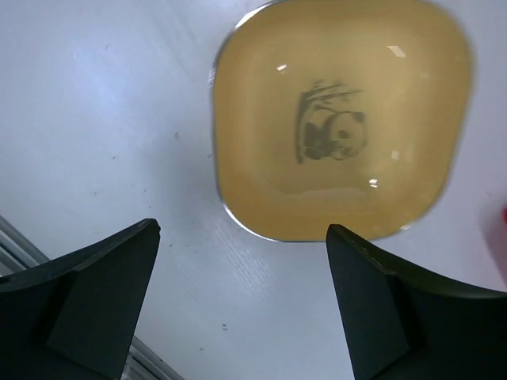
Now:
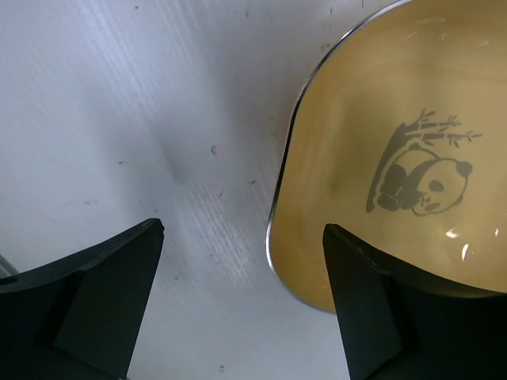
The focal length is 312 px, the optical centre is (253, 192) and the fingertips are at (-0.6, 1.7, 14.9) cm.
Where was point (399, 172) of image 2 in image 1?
[313, 128]
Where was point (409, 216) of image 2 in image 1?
[331, 162]
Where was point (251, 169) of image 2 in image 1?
[205, 146]
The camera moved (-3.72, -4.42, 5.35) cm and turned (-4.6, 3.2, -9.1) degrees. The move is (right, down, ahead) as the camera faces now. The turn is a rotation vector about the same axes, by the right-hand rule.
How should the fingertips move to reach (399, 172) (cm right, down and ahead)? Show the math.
In image 1: (313, 128)
Lens distortion: small
Without the rotation = (313, 128) rotated by (4.6, -3.2, 9.1) degrees = (308, 111)
Parallax in x = 308 − 399 = -91 px
Pixels from centre = 308 − 253 = 55 px
Depth = (focal length × move right − pixels from centre × move ahead) / parallax = (312 × (-3.72) − 55 × 5.35) / (-91) = (-1160.64 − 294.25) / (-91) = -1454.89 / (-91) = 16.0 cm
Right of the camera = (x − centre x) × depth / focal length = (399 − 253) × 16.0 / 312 = 7.5 cm
Down from the camera = (y − centre y) × depth / focal length = (172 − 192) × 16.0 / 312 = -1.0 cm
From the fingertips = (right, down, depth) − fingertips = (7.5, -1.0, 16.0) − (-0.6, 1.7, 14.9) = (8.1, -2.7, 1.1) cm
Is that point where the fingertips would close? no
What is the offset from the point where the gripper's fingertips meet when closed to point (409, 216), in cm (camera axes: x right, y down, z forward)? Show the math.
In image 1: (331, 162)
Lens distortion: small
Without the rotation = (331, 162) rotated by (4.6, -3.2, 9.1) degrees = (319, 148)
Parallax in x = 319 − 409 = -90 px
Pixels from centre = 319 − 253 = 66 px
Depth = (focal length × move right − pixels from centre × move ahead) / parallax = (312 × (-3.72) − 66 × 5.35) / (-90) = (-1160.64 − 353.1) / (-90) = -1513.74 / (-90) = 16.8 cm
Right of the camera = (x − centre x) × depth / focal length = (409 − 253) × 16.8 / 312 = 8.4 cm
Down from the camera = (y − centre y) × depth / focal length = (216 − 192) × 16.8 / 312 = 1.3 cm
From the fingertips = (right, down, depth) − fingertips = (8.4, 1.3, 16.8) − (-0.6, 1.7, 14.9) = (9.0, -0.4, 1.9) cm
Is that point where the fingertips would close? no
